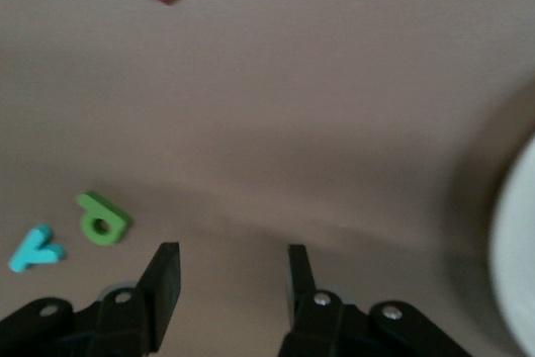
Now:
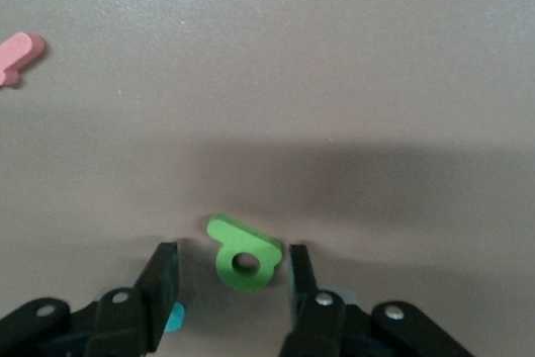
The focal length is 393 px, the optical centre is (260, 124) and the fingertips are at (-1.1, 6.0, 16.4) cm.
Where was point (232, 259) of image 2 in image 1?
[93, 224]
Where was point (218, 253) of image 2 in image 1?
[83, 218]
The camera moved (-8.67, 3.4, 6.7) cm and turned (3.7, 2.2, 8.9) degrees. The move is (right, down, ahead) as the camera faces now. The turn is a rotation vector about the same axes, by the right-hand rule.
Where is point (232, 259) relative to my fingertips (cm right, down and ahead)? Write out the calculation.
Same point in image 1: (93, 224)
Lens distortion: small
Without the rotation = (93, 224) rotated by (-3.7, -2.2, -8.9) degrees = (91, 280)
Disparity in x = 91 - 232 = -141 px
Pixels from centre = 91 - 260 = -169 px
Depth = (focal length * move right - pixels from centre * move ahead) / disparity = (393 * (-8.67) - (-169) * 6.7) / (-141) = (-3407.31 - (-1132.3)) / (-141) = -2275.01 / (-141) = 16.1 cm
Right of the camera = (x - centre x) * depth / focal length = (232 - 260) * 16.1 / 393 = -1.1 cm
Down from the camera = (y - centre y) * depth / focal length = (259 - 124) * 16.1 / 393 = 5.5 cm
From the fingertips = (right, down, depth) - fingertips = (-1.1, 5.5, 16.1) - (-1.1, 6.0, 16.4) = (0.0, -0.5, -0.3) cm
Between the fingers? yes
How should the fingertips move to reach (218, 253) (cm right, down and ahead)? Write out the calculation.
Same point in image 1: (83, 218)
Lens distortion: small
Without the rotation = (83, 218) rotated by (-3.7, -2.2, -8.9) degrees = (80, 276)
Disparity in x = 80 - 218 = -138 px
Pixels from centre = 80 - 260 = -180 px
Depth = (focal length * move right - pixels from centre * move ahead) / disparity = (393 * (-8.67) - (-180) * 6.7) / (-138) = (-3407.31 - (-1206)) / (-138) = -2201.31 / (-138) = 16.0 cm
Right of the camera = (x - centre x) * depth / focal length = (218 - 260) * 16.0 / 393 = -1.7 cm
Down from the camera = (y - centre y) * depth / focal length = (253 - 124) * 16.0 / 393 = 5.3 cm
From the fingertips = (right, down, depth) - fingertips = (-1.7, 5.3, 16.0) - (-1.1, 6.0, 16.4) = (-0.6, -0.7, -0.4) cm
Between the fingers? yes
